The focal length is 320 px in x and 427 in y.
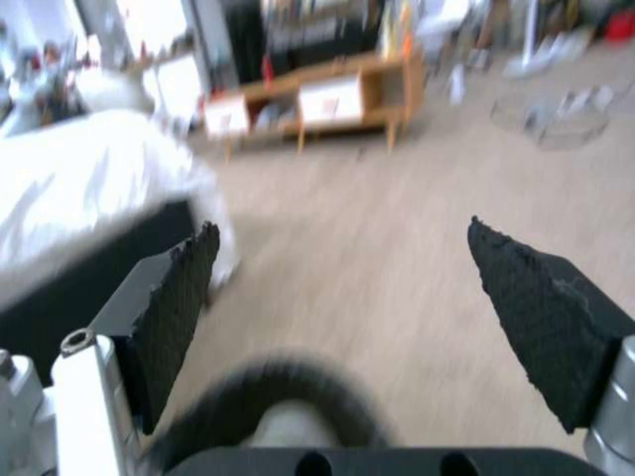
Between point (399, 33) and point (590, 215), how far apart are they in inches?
49.59

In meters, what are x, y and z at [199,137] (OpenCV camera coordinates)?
(-1.443, -0.882, 3.874)

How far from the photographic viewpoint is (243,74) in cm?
296.8

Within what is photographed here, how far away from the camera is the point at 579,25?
9.381 ft

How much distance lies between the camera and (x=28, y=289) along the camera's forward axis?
69.3cm

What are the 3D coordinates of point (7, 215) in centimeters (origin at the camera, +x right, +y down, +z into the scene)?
(-62.6, -2.9, 64.5)

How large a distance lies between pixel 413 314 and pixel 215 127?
6.936ft

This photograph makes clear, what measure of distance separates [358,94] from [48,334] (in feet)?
5.448

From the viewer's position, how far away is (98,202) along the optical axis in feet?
2.486

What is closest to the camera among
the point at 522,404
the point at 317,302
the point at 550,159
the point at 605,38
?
the point at 522,404

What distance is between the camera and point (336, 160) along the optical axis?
201.3 cm

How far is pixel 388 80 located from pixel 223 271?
1407 mm

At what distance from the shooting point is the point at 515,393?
64.6cm

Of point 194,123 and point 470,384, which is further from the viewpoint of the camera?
point 194,123

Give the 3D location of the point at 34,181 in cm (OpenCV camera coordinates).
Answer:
(-61.0, -8.6, 68.7)

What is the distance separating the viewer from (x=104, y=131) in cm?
80.7

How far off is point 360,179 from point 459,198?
0.526 meters

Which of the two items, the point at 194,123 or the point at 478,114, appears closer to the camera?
the point at 478,114

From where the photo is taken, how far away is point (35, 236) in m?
0.673

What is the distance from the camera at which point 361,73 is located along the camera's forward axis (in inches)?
73.86

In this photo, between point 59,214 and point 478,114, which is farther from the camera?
point 478,114

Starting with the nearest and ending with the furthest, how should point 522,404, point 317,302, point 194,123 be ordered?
point 522,404
point 317,302
point 194,123

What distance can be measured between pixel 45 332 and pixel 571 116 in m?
2.225
